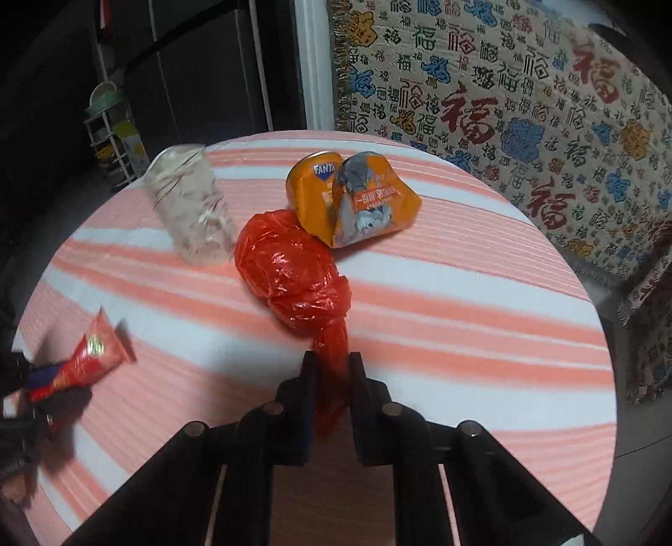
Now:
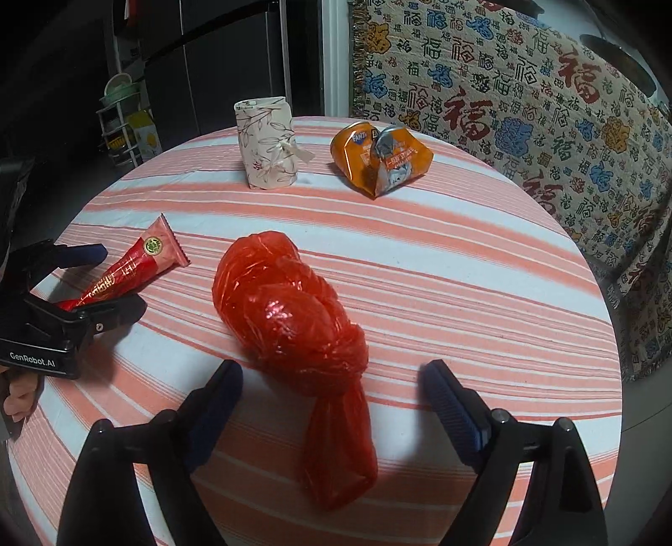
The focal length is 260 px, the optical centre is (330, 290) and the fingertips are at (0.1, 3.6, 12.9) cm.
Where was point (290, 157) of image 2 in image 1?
[220, 229]
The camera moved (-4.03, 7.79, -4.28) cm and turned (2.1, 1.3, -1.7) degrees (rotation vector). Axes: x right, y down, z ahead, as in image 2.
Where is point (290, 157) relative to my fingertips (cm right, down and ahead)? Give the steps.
Match in image 1: (220, 229)
Lens distortion: too large to triangulate
Estimated depth: about 20.0 cm
Right of the camera: about -3.4 cm
Down from the camera: about -11.5 cm
Offset = (right, down, depth) - fingertips = (-3.4, -11.5, 20.0) - (0.1, 3.6, 12.9) = (-3.5, -15.1, 7.1) cm
Between the fingers? no
